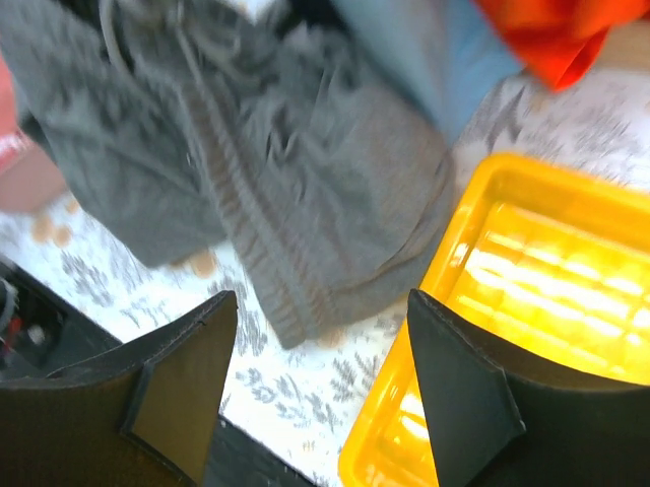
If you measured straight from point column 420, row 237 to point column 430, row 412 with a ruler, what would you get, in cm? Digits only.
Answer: 15.4
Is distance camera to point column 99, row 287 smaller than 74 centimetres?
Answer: Yes.
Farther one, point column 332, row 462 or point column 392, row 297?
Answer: point column 332, row 462
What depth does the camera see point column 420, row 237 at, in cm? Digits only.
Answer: 25.9
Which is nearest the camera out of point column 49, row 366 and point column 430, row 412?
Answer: point column 430, row 412
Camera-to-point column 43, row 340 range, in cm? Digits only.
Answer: 45.4
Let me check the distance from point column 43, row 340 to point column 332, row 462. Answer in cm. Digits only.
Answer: 36.2
